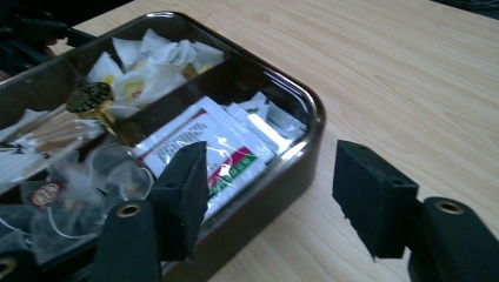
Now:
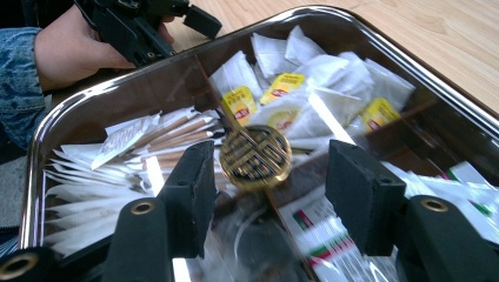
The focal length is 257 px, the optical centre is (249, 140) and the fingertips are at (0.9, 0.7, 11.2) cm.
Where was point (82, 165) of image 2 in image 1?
out of view
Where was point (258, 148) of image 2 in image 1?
[93, 94]
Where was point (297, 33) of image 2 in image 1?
[150, 34]
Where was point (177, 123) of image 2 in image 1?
[57, 112]
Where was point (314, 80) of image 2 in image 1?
[154, 59]
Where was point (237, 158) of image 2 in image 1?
[77, 102]
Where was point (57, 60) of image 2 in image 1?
out of view
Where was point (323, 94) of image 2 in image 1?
[158, 66]
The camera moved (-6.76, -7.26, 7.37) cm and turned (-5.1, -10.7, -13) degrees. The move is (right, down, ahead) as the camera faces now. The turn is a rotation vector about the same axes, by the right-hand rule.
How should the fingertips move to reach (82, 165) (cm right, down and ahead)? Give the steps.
In image 1: out of view, so can't triangulate
Depth by eye ≈ 17.3 cm
Right of the camera = (x − centre x) × depth / focal length = (82 − 249) × 17.3 / 257 = -11.2 cm
Down from the camera = (y − centre y) × depth / focal length = (165 − 140) × 17.3 / 257 = 1.7 cm
From the fingertips = (right, down, depth) − fingertips = (-11.2, 1.7, 17.3) − (0.9, 0.7, 11.2) = (-12.1, 1.0, 6.1) cm
Is that point where the fingertips would close? no
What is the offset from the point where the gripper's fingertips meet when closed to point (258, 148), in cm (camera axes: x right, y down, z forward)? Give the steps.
In image 1: (93, 94)
Lens distortion: small
Without the rotation = (93, 94) rotated by (5.1, 10.7, 13) degrees = (165, 48)
Disparity in y = 48 − 148 = -100 px
Pixels from centre = 48 − 140 = -92 px
Depth = (focal length × move down − pixels from centre × move ahead) / disparity = (257 × (-7.26) − (-92) × 7.37) / (-100) = (-1865.82 − (-678.04)) / (-100) = -1187.78 / (-100) = 11.9 cm
Right of the camera = (x − centre x) × depth / focal length = (258 − 249) × 11.9 / 257 = 0.4 cm
Down from the camera = (y − centre y) × depth / focal length = (148 − 140) × 11.9 / 257 = 0.4 cm
From the fingertips = (right, down, depth) − fingertips = (0.4, 0.4, 11.9) − (0.9, 0.7, 11.2) = (-0.5, -0.3, 0.7) cm
Is that point where the fingertips would close? maybe
